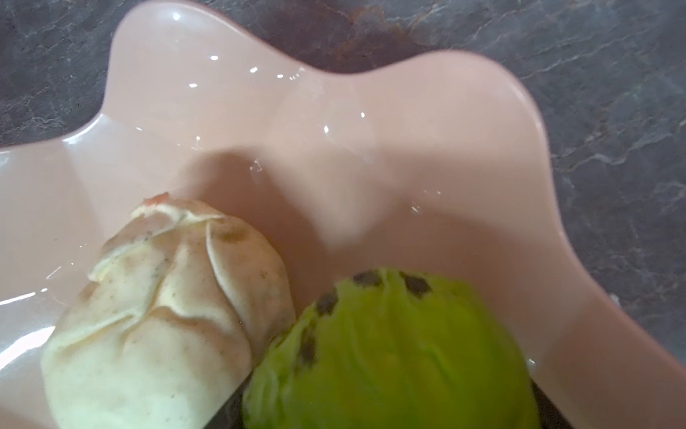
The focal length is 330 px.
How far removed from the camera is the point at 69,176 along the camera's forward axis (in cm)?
12.9

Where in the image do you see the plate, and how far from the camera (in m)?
(219, 106), 0.118 m

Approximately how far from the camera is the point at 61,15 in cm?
20.0

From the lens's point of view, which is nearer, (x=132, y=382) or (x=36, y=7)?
(x=132, y=382)

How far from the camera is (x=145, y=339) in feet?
0.320

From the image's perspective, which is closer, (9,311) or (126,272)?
(126,272)

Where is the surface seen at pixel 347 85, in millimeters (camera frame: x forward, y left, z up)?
(101, -2, 37)

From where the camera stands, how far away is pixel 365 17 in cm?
15.5

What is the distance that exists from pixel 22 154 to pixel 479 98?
0.146 meters

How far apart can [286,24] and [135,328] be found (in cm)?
13.7

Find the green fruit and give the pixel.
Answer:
[390, 374]

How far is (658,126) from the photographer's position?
12.2 centimetres

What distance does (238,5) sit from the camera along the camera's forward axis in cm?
17.3

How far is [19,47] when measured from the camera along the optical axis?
0.206 meters

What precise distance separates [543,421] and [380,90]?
91 mm

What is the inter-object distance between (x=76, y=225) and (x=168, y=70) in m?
0.070

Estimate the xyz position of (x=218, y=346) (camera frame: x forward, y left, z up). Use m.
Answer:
(0.099, 0.034, -0.034)

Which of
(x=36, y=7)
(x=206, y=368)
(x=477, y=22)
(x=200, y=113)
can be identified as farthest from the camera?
(x=36, y=7)

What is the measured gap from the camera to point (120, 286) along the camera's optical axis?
0.105 m
